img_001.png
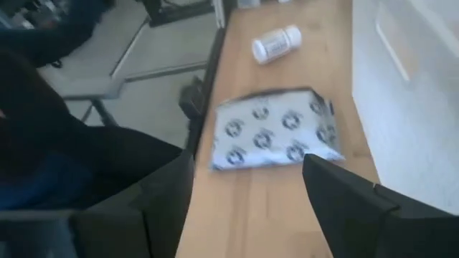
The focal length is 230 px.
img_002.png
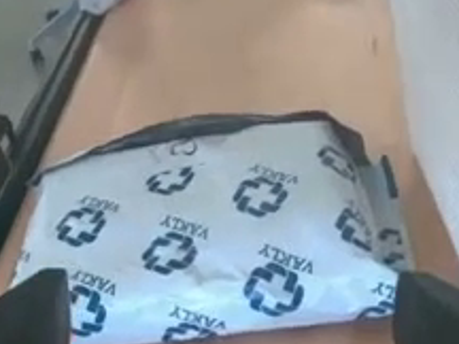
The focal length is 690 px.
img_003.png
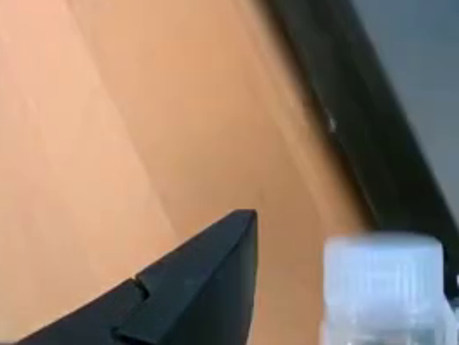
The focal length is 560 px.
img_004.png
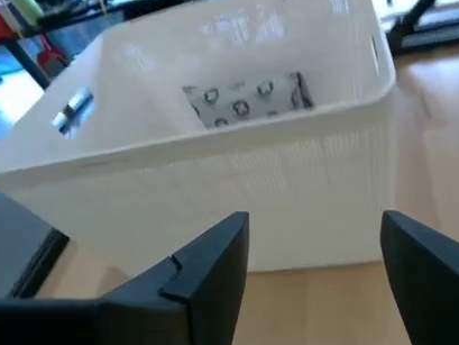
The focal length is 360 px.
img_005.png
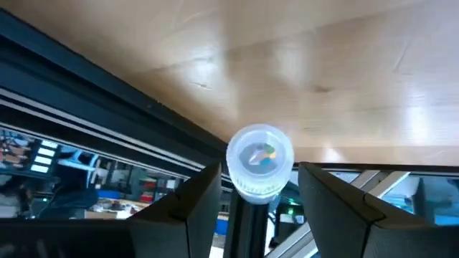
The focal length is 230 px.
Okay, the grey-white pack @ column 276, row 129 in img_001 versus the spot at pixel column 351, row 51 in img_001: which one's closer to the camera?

The grey-white pack @ column 276, row 129 in img_001.

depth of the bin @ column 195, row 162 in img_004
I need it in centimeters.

It's roughly 28.1cm from the lens.

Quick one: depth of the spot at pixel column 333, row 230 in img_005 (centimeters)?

Maybe 7.1cm.

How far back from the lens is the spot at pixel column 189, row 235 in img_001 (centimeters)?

Around 31.3cm.

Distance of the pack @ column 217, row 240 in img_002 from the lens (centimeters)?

The camera is 29.5cm from the pack @ column 217, row 240 in img_002.

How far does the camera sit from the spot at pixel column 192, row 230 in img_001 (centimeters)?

The spot at pixel column 192, row 230 in img_001 sits about 31.7cm away.

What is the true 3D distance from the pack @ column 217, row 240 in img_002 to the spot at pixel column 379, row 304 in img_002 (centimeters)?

7.1cm

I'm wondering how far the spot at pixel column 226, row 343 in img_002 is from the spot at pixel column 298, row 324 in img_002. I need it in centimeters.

It comes to 3.6cm.

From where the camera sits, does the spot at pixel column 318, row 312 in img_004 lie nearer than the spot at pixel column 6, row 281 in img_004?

yep

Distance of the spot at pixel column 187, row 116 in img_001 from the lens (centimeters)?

The camera is 43.4cm from the spot at pixel column 187, row 116 in img_001.

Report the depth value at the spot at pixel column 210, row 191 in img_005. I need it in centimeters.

Maybe 7.9cm.

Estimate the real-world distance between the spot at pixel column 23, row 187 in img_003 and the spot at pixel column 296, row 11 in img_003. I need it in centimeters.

Looks like 10.1cm.

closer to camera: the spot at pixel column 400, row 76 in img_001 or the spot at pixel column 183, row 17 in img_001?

The spot at pixel column 400, row 76 in img_001 sits closer.

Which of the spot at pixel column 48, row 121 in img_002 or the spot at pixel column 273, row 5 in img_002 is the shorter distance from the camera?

The spot at pixel column 48, row 121 in img_002.

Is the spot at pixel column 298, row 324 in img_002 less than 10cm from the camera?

nope

